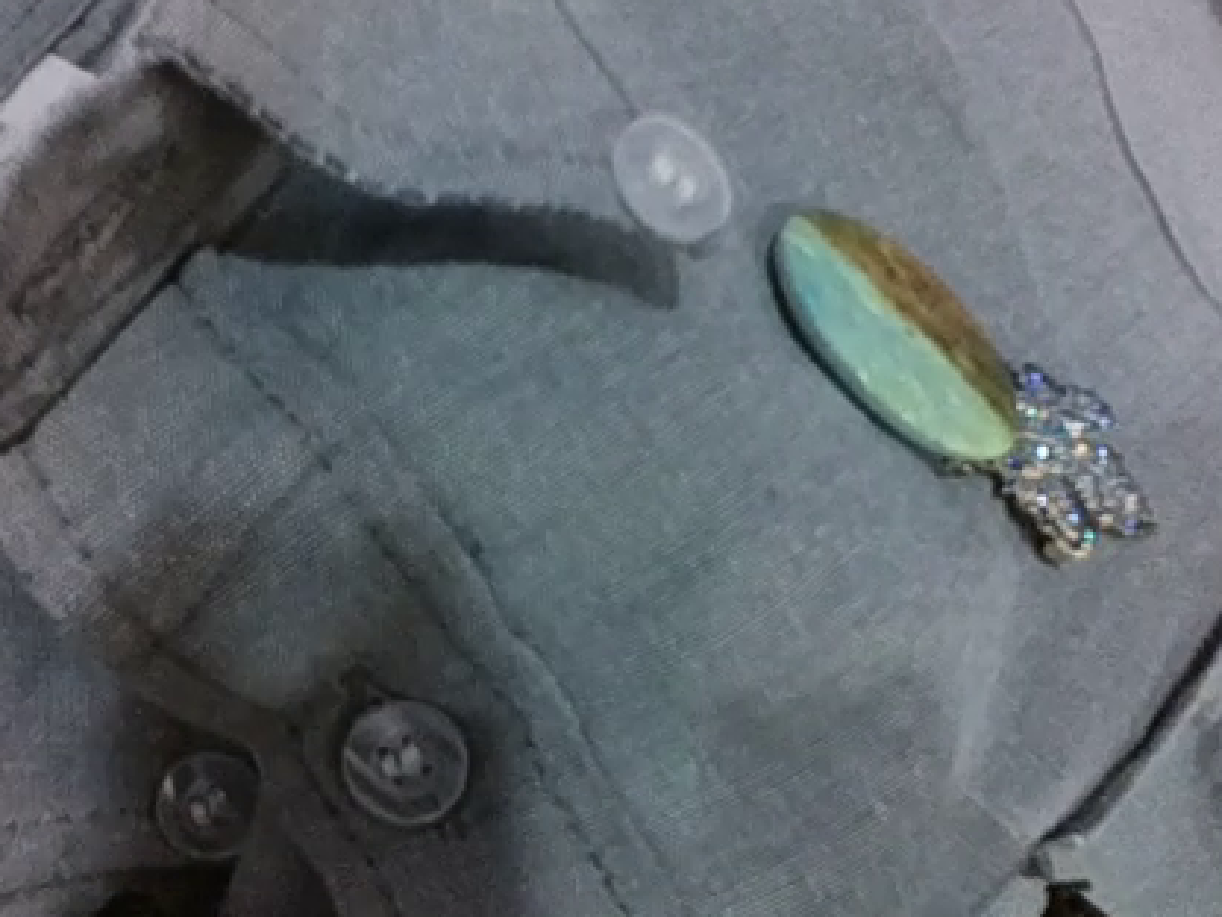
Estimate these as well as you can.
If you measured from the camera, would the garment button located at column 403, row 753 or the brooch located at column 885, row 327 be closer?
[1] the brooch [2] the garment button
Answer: 2
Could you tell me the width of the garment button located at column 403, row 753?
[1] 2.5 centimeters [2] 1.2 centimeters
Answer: 2
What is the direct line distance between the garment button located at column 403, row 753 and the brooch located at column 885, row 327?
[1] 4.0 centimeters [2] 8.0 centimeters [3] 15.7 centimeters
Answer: 2
